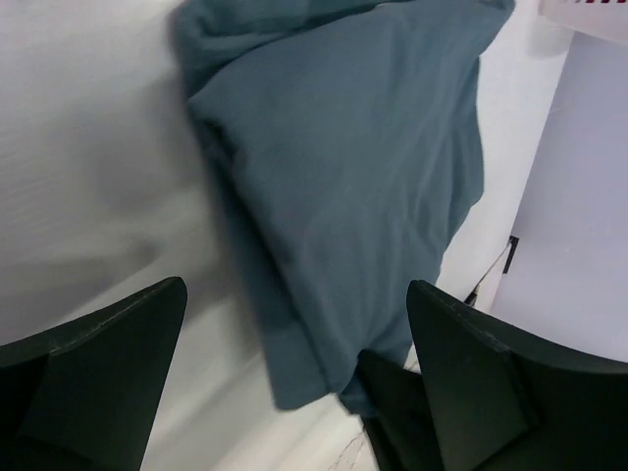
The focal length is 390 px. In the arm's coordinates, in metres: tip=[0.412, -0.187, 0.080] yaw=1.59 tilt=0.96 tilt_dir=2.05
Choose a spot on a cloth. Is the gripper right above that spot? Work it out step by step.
Cloth: at (332, 107)
Where the gripper would land: (211, 245)
Gap right in the picture ≈ 0.055 m
Gap up in the picture ≈ 0.056 m
Picture right, in the arm's axes = (cos(yaw), sin(yaw)) = (cos(1.59), sin(1.59)) = (-0.019, 1.000)
Picture up, in the arm's axes = (-sin(yaw), cos(yaw)) = (-1.000, -0.019)
Move = gap right × picture right + gap up × picture up = 0.055 × (-0.019, 1.000) + 0.056 × (-1.000, -0.019) = (-0.057, 0.054) m
Goal = tip + move = (0.412, -0.187) + (-0.057, 0.054) = (0.355, -0.133) m
Length of the move = √((-0.057)² + 0.054²) = 0.079 m
Lined up (within 0.02 m)? 0.079 ≥ 0.02, so no
